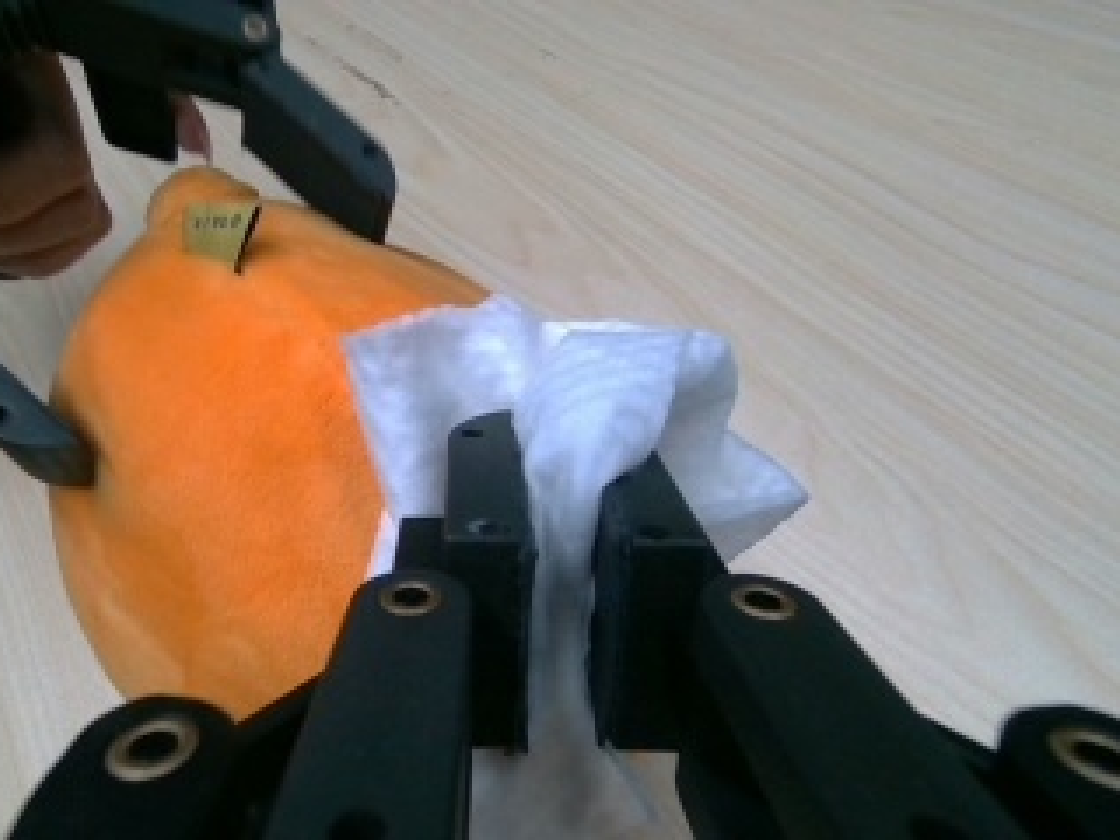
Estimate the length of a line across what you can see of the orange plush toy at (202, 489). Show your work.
Physical size ~ 10.0 cm
Endpoints: (119, 683), (321, 214)
Apparent size = sqrt((321 - 119)**2 + (683 - 214)**2) = 511 px
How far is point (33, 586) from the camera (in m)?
0.227
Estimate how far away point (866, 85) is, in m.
0.338
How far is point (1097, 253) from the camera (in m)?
0.260
